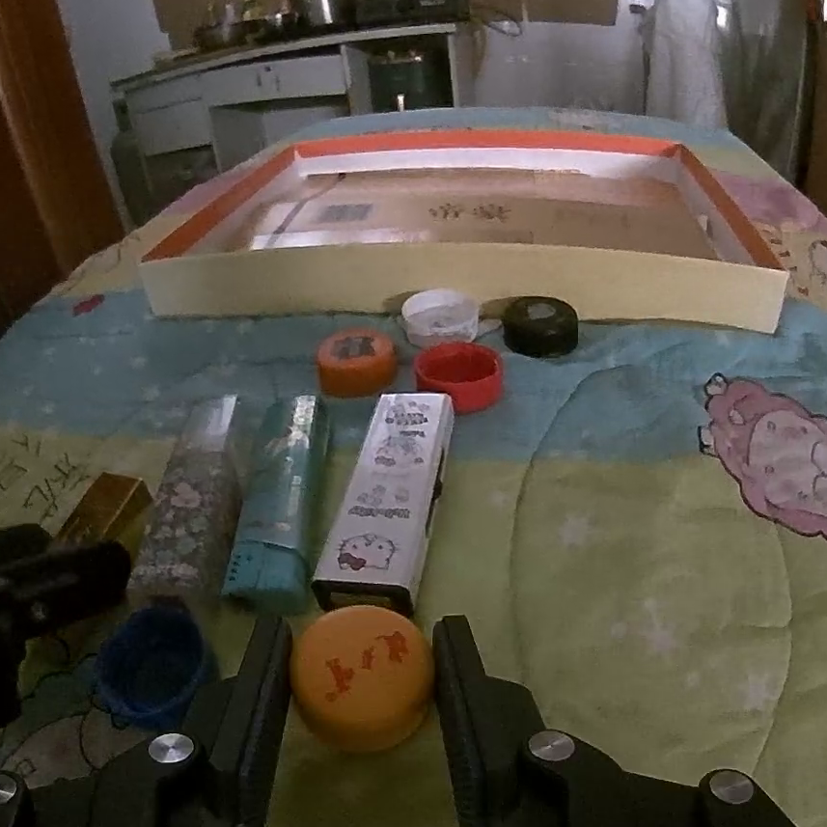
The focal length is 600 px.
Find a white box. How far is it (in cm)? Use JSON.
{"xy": [374, 552], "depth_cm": 14.9}
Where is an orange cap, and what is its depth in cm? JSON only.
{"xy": [364, 670], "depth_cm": 11.3}
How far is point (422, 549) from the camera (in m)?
0.150
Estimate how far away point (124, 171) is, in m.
2.090
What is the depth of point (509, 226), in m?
0.305
